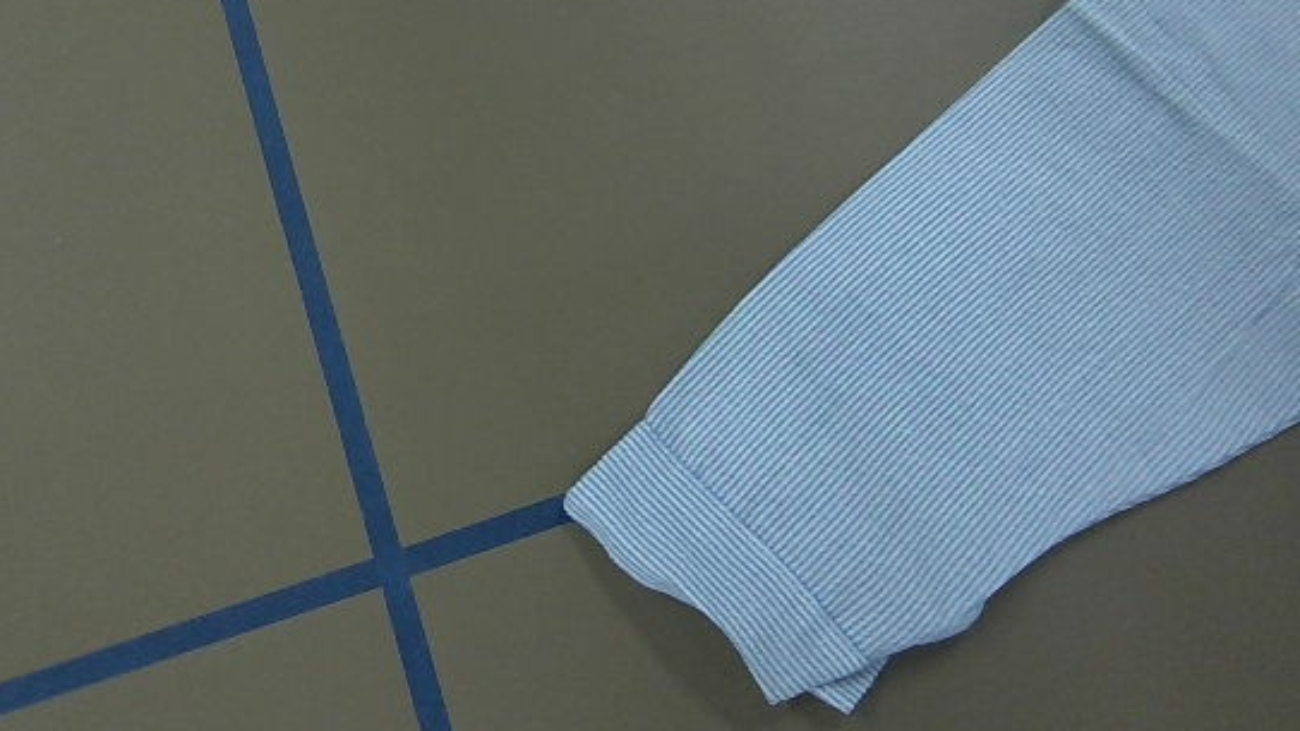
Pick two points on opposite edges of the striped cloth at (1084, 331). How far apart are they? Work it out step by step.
Real size: about 15.2 cm
Edge pixels: (914, 143), (1208, 469)
Size in pixels = sqrt((1208 - 914)^2 + (469 - 143)^2) = 439 px
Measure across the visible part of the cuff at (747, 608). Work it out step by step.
Real size: about 11.3 cm
Edge pixels: (600, 461), (847, 709)
Size in pixels = sqrt((847 - 600)^2 + (709 - 461)^2) = 350 px
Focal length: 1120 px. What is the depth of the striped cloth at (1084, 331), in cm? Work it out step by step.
Distance from the camera = focal length * real size / size in pixels = 1120 * 15.2 / 439 = 38.8 cm
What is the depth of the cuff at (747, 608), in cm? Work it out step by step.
Distance from the camera = focal length * real size / size in pixels = 1120 * 11.3 / 350 = 36.2 cm
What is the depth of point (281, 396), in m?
0.398
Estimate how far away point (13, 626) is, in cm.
37.5
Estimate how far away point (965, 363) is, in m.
0.398
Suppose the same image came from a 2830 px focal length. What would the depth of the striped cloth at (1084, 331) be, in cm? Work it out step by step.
Distance from the camera = focal length * real size / size in pixels = 2830 * 15.2 / 439 = 98.0 cm
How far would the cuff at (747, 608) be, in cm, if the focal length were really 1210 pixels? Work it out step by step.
Distance from the camera = focal length * real size / size in pixels = 1210 * 11.3 / 350 = 39.1 cm
